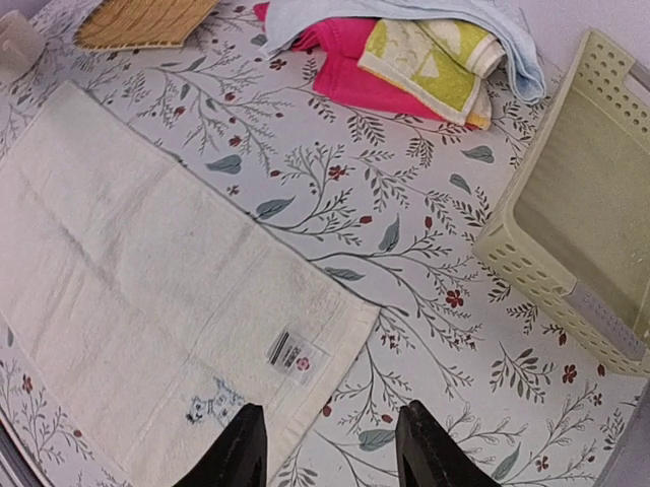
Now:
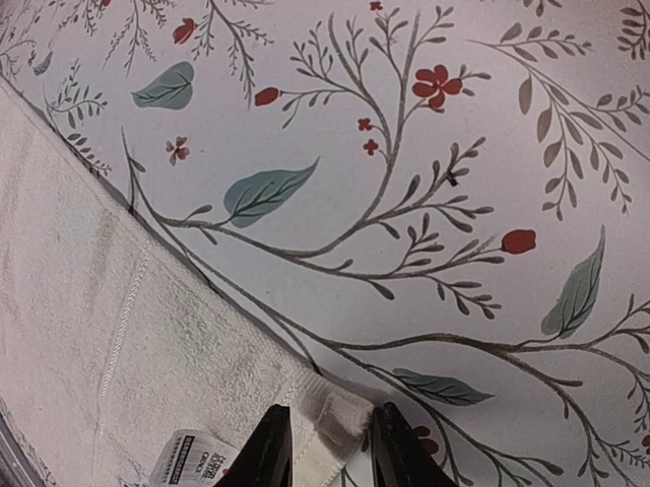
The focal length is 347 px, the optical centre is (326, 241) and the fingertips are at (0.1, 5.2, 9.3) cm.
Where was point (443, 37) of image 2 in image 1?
[340, 155]
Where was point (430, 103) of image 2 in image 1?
[334, 178]
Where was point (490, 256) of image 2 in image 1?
[356, 224]
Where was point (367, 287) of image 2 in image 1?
[313, 237]
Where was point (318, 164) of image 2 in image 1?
[295, 197]
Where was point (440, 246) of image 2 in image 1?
[338, 222]
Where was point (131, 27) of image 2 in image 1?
[201, 132]
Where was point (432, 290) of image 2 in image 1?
[336, 237]
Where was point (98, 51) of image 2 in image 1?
[176, 138]
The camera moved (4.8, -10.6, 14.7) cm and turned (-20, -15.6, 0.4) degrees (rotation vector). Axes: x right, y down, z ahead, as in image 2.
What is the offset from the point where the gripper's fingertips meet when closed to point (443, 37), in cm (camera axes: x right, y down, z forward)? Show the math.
In image 1: (340, 155)
Lens distortion: too large to triangulate
Estimated depth ≈ 8.3 cm
Right of the camera ≈ 3.3 cm
Down from the camera ≈ -5.8 cm
Offset = (right, down, depth) − fingertips = (3.3, -5.8, 8.3) − (0.1, 5.2, 9.3) = (3.2, -11.0, -1.0) cm
Between the fingers? no
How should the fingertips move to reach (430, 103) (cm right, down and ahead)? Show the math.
In image 1: (334, 178)
Lens distortion: large, but it mostly cancels out here
Corrected for the turn = (334, 178) rotated by (20, 15.6, -0.4) degrees = (440, 30)
Disparity in y = 30 − 103 = -73 px
Pixels from centre = 30 − 241 = -211 px
Depth = (focal length × move down − pixels from centre × move ahead) ÷ disparity = (347 × (-10.6) − (-211) × 14.7) ÷ (-73) = (-3678.2 − (-3101.7)) ÷ (-73) = -576.5 ÷ (-73) = 7.9 cm
Right of the camera ≈ 2.6 cm
Down from the camera ≈ -3.4 cm
Offset = (right, down, depth) − fingertips = (2.6, -3.4, 7.9) − (0.1, 5.2, 9.3) = (2.5, -8.6, -1.4) cm
Between the fingers? no
